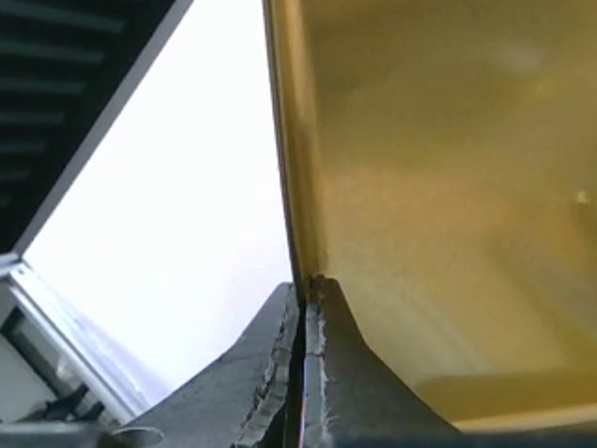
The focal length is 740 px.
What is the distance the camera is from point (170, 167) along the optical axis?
0.838 metres

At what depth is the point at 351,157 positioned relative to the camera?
6.00 inches

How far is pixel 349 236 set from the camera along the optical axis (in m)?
0.160

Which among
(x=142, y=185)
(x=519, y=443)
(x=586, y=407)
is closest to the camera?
(x=519, y=443)

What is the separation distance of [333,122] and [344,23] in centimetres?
2.0

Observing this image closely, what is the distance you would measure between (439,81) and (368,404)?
8.5 centimetres

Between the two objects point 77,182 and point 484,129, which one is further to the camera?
point 77,182

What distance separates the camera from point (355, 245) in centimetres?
16.2

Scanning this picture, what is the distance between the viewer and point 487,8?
0.470ft

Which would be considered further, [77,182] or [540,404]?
[77,182]

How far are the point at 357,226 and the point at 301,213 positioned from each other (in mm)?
23

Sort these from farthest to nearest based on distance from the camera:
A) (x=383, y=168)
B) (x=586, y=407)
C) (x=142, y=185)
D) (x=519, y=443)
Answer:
(x=142, y=185), (x=586, y=407), (x=383, y=168), (x=519, y=443)

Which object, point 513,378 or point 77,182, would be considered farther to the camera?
point 77,182

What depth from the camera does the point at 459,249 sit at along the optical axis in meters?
0.169

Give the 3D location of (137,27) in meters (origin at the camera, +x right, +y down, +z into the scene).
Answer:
(-0.550, -0.676, 2.533)

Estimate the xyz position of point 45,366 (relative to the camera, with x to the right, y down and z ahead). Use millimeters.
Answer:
(-928, 523, 2777)

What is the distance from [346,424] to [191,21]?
0.754m

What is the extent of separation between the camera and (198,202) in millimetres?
833

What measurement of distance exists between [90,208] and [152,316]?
149 millimetres

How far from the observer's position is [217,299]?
0.850m

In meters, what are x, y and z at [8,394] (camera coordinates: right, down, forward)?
(-1.018, 0.599, 2.658)

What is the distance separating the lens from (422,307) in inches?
6.84
